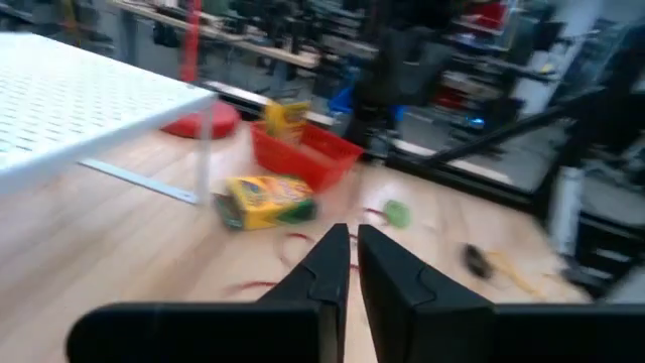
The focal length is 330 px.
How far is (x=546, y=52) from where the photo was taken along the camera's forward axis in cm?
302.4

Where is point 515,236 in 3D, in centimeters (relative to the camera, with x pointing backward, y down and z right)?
(-52.2, 8.3, 30.7)

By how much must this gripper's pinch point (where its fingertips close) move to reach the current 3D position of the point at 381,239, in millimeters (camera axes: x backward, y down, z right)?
(18, -4, 6)

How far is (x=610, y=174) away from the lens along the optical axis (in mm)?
3042

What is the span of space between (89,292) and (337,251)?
0.900 feet

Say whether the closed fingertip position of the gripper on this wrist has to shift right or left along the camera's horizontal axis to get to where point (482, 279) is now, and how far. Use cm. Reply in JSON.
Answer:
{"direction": "right", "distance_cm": 18.6}

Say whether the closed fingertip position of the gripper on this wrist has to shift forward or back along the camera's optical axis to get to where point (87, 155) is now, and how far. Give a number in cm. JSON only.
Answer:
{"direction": "forward", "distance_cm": 9.6}

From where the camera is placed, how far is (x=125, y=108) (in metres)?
0.255

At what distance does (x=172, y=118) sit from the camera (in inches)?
11.03

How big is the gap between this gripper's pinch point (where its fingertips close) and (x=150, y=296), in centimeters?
24.0

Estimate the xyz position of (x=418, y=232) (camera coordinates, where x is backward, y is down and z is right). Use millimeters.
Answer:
(-462, 68, 133)

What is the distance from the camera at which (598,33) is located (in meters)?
3.027

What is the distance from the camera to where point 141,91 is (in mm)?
294

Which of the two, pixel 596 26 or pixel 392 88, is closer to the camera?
pixel 392 88

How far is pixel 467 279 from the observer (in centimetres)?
39.7

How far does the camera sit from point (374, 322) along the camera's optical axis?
3.39 inches

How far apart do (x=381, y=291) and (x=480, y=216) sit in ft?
1.757

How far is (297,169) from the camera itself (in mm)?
472

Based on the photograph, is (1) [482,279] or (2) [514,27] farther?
(2) [514,27]

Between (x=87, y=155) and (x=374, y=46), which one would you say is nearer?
(x=87, y=155)

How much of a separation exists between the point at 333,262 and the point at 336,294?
1.4 centimetres

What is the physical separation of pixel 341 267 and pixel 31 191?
41.7cm

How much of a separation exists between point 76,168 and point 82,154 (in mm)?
248

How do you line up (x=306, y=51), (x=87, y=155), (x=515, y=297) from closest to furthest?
(x=87, y=155)
(x=515, y=297)
(x=306, y=51)

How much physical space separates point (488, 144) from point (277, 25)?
1.710 meters

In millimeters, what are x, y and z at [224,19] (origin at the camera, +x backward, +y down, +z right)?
(-1950, -991, -606)

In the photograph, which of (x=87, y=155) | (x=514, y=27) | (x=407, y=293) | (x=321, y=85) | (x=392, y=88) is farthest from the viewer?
(x=514, y=27)
